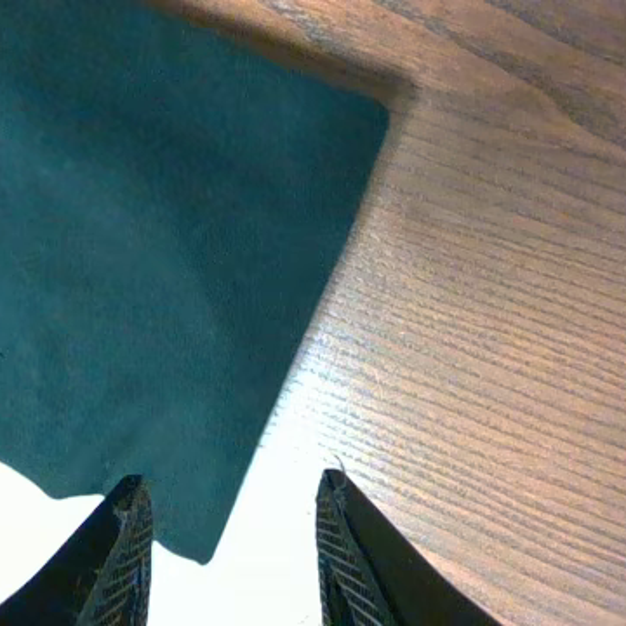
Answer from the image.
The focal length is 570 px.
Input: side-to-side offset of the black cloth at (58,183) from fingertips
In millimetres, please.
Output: About 64mm to the left, I think.
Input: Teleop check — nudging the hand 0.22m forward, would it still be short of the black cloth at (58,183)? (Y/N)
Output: N
